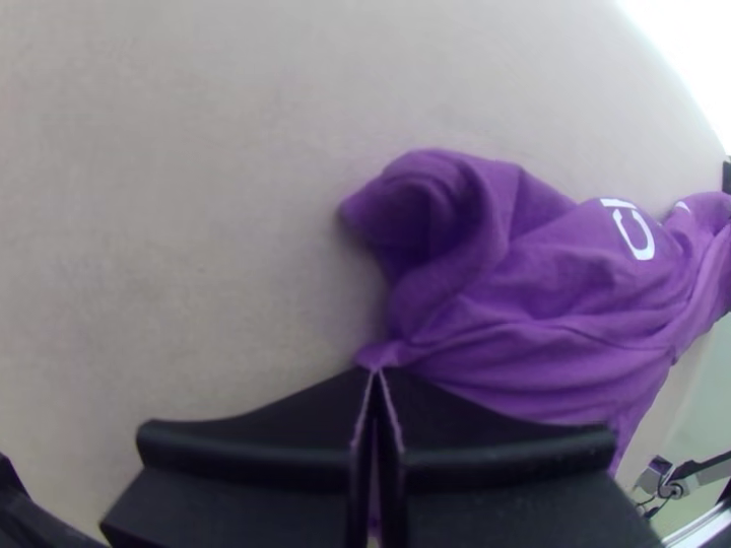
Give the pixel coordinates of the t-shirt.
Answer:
(559, 366)

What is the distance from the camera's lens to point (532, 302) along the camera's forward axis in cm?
11.7

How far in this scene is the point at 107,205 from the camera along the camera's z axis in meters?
0.075

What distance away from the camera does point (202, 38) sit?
74mm

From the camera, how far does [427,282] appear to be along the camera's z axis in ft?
0.339

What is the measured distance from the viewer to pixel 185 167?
0.082 metres

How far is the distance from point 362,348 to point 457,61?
0.106 meters

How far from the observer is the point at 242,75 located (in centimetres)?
8.2

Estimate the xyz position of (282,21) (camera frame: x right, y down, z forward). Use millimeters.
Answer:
(-25, -74, 81)

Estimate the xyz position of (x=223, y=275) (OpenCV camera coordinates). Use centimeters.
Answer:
(-4.0, 0.0, 9.3)

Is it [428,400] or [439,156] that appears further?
[439,156]

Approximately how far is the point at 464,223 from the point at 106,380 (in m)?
0.120

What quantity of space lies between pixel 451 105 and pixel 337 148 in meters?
0.045

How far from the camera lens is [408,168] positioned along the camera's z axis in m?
0.092

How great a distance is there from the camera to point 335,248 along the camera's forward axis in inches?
4.11

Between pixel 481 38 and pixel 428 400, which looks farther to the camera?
pixel 481 38

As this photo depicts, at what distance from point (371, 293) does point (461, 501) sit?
3.08 inches

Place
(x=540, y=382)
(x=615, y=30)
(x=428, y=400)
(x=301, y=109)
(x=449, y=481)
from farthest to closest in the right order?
(x=615, y=30), (x=540, y=382), (x=301, y=109), (x=428, y=400), (x=449, y=481)
